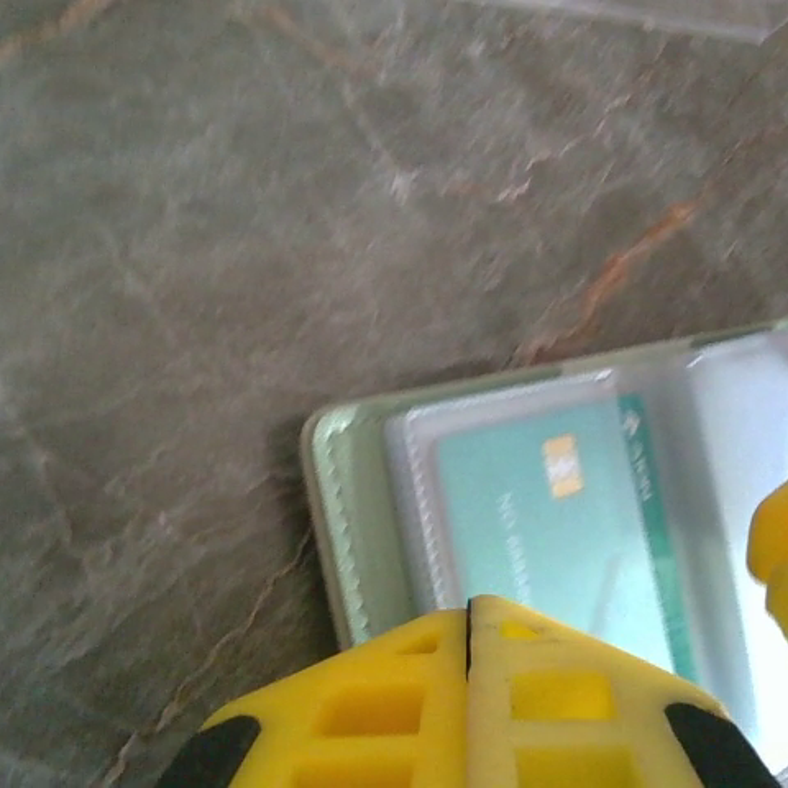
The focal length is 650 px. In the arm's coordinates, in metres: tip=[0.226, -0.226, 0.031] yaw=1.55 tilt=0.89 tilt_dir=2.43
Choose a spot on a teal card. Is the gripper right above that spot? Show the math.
Teal card: pixel (550, 493)
Where the gripper would land: (407, 618)
Gap right in the image ≈ 0.024 m
Gap up in the image ≈ 0.021 m
Image right, in the arm's axes = (cos(yaw), sin(yaw)) = (cos(1.55), sin(1.55)) = (0.021, 1.000)
Image up, in the arm's axes = (-sin(yaw), cos(yaw)) = (-1.000, 0.021)
Move = gap right * image right + gap up * image up = 0.024 * (0.021, 1.000) + 0.021 * (-1.000, 0.021) = (-0.020, 0.024) m
New position = tip + move = (0.226, -0.226) + (-0.020, 0.024) = (0.206, -0.202) m
Distance to move = sqrt((-0.020)^2 + 0.024^2) = 0.031 m
Lined up (within 0.02 m)? 0.031 >= 0.02, so no
